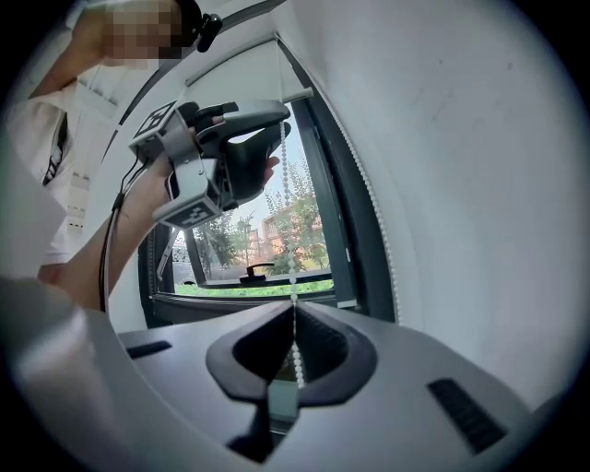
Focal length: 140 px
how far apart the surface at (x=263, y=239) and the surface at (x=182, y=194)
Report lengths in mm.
419 millimetres
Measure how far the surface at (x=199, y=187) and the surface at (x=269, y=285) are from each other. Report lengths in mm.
My estimate is 472 millimetres.
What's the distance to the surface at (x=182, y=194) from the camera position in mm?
It's 103 millimetres away.
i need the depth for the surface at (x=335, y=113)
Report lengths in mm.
Looks like 225 millimetres.
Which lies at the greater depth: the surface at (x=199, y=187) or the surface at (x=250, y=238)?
The surface at (x=250, y=238) is the farther one.
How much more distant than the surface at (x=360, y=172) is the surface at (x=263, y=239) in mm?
Roughly 320 millimetres.
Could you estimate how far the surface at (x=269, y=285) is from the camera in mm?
That's 512 millimetres.
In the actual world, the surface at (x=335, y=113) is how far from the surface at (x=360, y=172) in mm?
approx 151 millimetres
